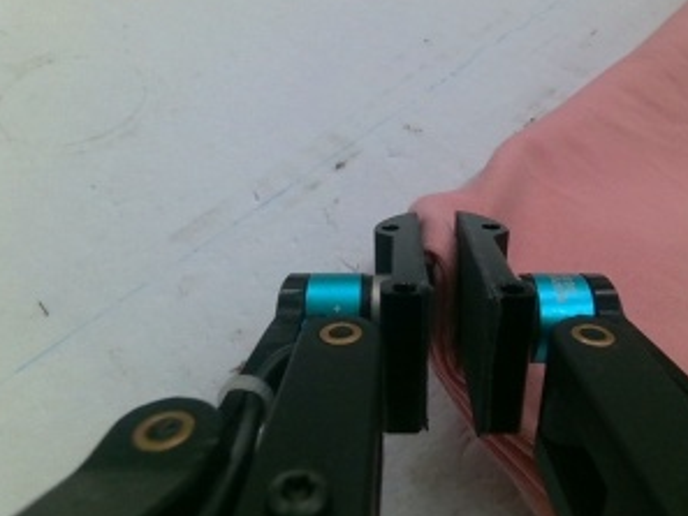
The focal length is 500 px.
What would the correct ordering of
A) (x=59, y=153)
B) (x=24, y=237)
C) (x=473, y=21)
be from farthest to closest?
(x=473, y=21) → (x=59, y=153) → (x=24, y=237)

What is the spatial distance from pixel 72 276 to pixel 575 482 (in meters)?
0.135

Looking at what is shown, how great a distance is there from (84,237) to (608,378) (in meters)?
0.145

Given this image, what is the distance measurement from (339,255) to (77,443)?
0.079m

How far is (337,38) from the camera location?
222 millimetres

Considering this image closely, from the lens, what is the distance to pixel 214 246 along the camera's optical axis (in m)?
0.152

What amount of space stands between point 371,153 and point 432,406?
0.313 ft

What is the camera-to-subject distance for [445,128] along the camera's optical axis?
18.4 cm

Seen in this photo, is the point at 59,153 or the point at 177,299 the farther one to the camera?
the point at 59,153

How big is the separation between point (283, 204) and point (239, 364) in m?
0.055

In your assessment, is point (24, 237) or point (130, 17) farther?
point (130, 17)

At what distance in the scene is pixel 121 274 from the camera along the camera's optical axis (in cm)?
14.6

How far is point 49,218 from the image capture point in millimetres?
158

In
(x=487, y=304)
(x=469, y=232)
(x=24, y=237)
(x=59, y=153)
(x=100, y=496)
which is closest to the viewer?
(x=100, y=496)

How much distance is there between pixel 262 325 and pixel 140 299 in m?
0.035

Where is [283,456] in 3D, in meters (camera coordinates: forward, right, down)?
(0.053, -0.006, 0.021)

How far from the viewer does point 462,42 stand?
223 mm

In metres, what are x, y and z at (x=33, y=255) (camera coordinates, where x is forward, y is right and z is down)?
(0.150, -0.088, -0.001)

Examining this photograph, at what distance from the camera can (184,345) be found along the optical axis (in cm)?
13.3

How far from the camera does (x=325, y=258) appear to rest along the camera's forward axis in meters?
0.150

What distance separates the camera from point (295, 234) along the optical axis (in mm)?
155

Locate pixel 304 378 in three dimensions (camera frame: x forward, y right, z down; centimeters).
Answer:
(6.5, -0.5, 1.5)

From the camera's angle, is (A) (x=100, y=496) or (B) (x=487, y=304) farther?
(B) (x=487, y=304)
